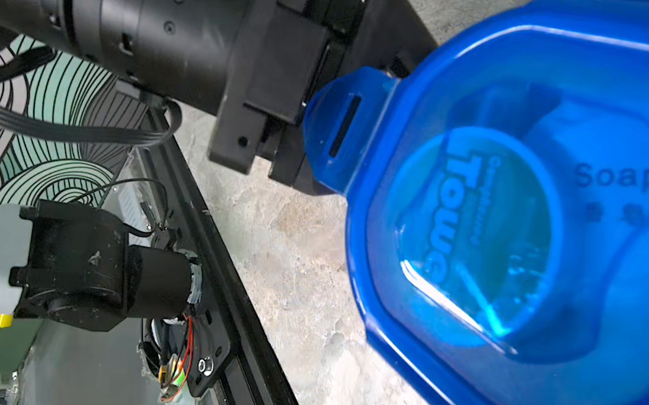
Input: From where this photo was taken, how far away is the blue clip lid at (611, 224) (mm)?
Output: Roughly 74 mm.
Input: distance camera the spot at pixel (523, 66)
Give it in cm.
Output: 8.5 cm.
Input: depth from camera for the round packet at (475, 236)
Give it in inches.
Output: 3.4 in.
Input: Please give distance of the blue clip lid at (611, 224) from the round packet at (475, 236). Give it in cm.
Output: Estimated: 2.4 cm.
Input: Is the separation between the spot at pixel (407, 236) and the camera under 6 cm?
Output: no
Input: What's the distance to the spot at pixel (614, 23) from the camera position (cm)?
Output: That's 7.3 cm.
